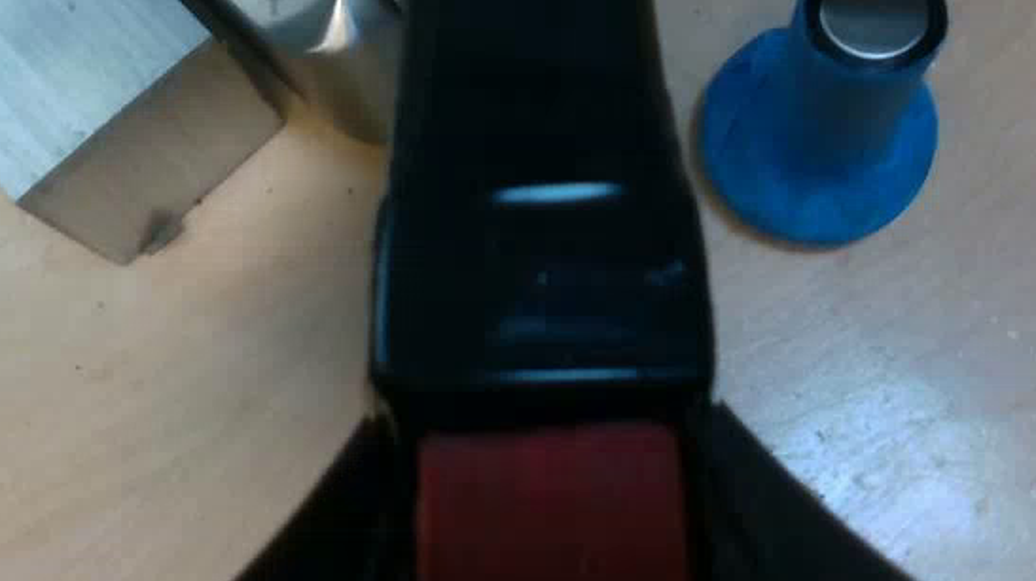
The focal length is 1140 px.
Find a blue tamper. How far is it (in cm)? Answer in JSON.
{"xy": [819, 112], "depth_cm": 21.4}
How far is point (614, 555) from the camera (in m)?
0.080
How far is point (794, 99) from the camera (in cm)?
21.9
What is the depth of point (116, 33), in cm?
23.3
